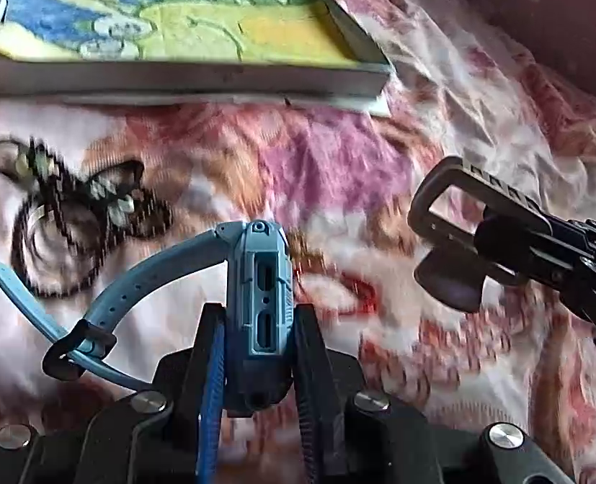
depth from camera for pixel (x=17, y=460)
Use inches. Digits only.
2.3

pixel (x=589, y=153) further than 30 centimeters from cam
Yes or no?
yes

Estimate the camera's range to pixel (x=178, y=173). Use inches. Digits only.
10.8

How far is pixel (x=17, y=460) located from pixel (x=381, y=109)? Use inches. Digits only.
15.6

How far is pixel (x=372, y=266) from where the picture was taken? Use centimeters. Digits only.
27.8

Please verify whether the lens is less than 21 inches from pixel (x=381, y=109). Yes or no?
yes

